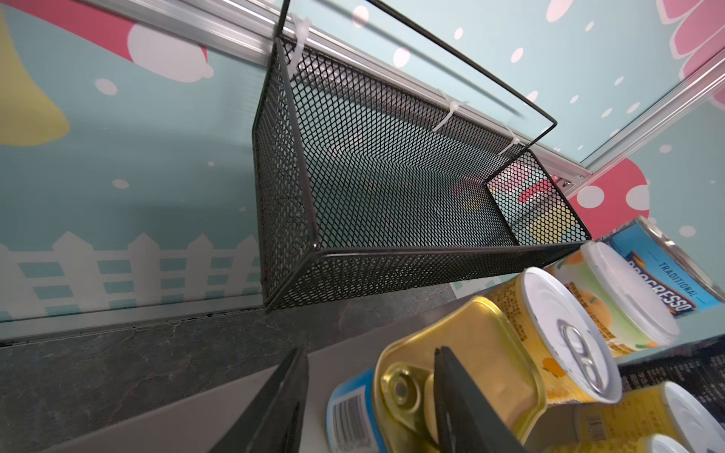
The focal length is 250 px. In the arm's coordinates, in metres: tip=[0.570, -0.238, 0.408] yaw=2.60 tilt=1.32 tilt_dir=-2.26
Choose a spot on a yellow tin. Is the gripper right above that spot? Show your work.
Yellow tin: pixel (401, 404)
Where the gripper would land: (330, 388)
Gap right in the image: about 0.009 m
Gap up in the image: about -0.013 m
Image right, in the arm's axes = (cos(yaw), sin(yaw)) = (cos(2.60), sin(2.60)) = (-0.857, 0.516)
Image up, in the arm's axes = (-sin(yaw), cos(yaw)) = (-0.516, -0.857)
Move = gap right * image right + gap up * image up = 0.009 * (-0.857, 0.516) + (-0.013) * (-0.516, -0.857) = (-0.001, 0.016) m
Target = tip + move = (0.570, -0.238) + (-0.001, 0.016) = (0.569, -0.222) m
Length of the move = sqrt((-0.001)^2 + 0.016^2) = 0.016 m
Lined up (within 0.02 m)? 0.016 < 0.02, so yes
